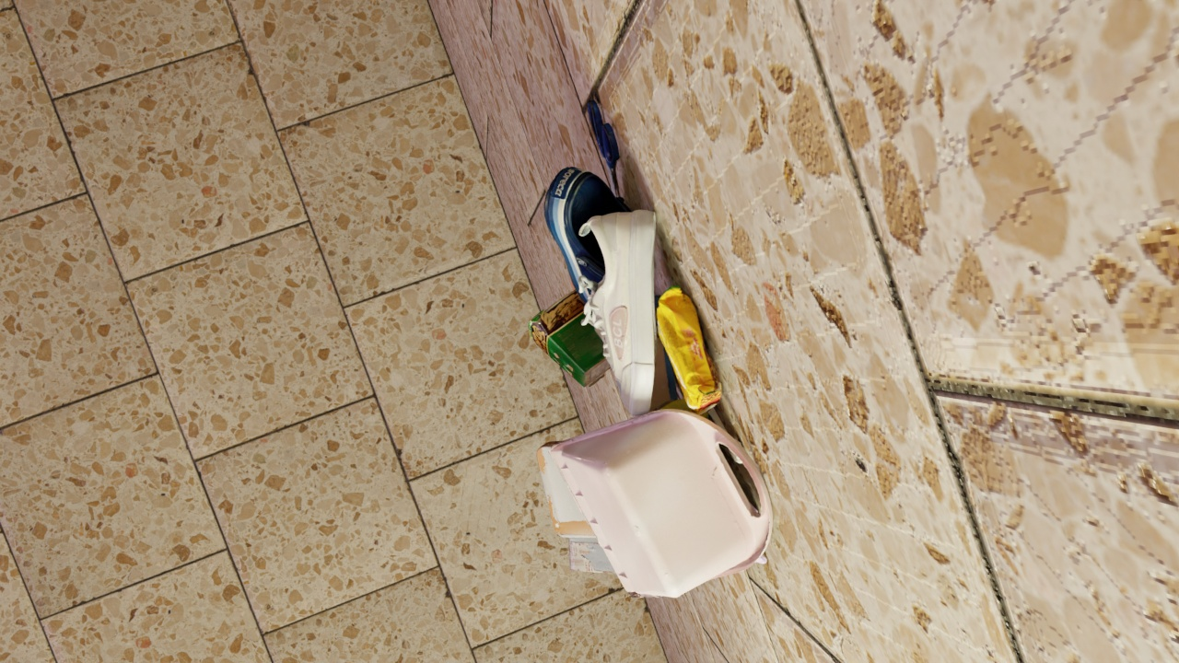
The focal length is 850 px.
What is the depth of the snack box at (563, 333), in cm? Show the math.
Opposite edges: (549, 307), (595, 382)
Physical span parallel to the image plane ≈ 12.3 cm
Span in pixels = √((595 − 549)² + (382 − 307)²) = 88 px
Depth = focal length × physical span ÷ span in pixels = 850 × 12.3 ÷ 88 = 118.8 cm
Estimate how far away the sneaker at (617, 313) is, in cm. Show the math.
Opposite edges: (619, 212), (632, 416)
Physical span parallel to the image plane ≈ 23.2 cm
Span in pixels = √((632 − 619)² + (416 − 212)²) = 204 px
Depth = focal length × physical span ÷ span in pixels = 850 × 23.2 ÷ 204 = 96.7 cm
